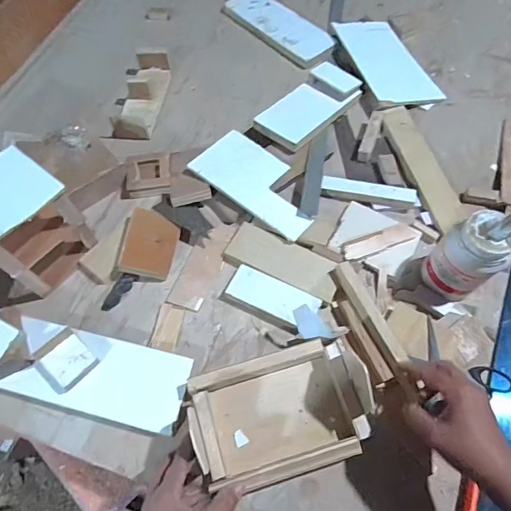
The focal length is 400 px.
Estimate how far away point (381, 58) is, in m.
0.781
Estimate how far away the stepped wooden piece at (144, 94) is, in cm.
76.0
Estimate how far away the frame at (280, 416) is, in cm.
48.6
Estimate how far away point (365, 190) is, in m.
0.632
